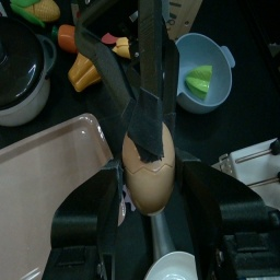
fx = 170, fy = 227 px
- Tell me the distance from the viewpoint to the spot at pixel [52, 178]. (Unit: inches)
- 10 in
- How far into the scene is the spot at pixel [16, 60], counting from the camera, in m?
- 0.23 m
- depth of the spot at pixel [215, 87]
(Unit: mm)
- 331 mm
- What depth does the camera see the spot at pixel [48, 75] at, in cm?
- 25 cm
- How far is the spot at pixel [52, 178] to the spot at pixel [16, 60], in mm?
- 130 mm
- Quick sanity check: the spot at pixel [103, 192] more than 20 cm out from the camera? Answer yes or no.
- no
